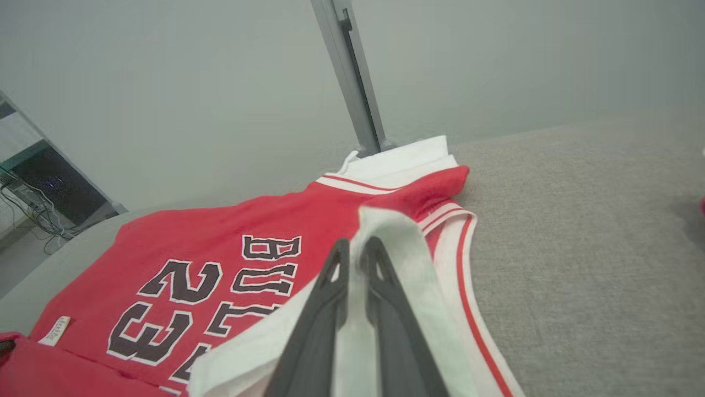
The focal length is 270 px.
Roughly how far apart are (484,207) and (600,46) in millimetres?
489

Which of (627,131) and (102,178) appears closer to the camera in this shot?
(627,131)

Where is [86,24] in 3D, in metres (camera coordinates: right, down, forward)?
(-0.605, -0.450, 0.588)

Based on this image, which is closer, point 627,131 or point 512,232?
point 512,232

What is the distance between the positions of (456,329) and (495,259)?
2.36 inches

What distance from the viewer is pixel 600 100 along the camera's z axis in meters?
0.489

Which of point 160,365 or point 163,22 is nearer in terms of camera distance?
point 160,365

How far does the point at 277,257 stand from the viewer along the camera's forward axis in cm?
22.8

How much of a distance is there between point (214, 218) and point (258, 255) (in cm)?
10.8

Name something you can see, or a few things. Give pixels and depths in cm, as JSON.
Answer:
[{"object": "metal post", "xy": [352, 82], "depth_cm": 57.6}]

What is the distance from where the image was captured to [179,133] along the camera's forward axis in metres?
0.750

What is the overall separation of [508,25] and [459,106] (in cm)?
15.1

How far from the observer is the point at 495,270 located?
161mm

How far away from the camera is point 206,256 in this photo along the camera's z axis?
25.2 cm

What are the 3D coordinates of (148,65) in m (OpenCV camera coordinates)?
(-0.478, -0.368, 0.630)

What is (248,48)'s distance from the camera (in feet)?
1.851

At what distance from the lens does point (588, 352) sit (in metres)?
0.117

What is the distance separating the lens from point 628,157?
0.660ft
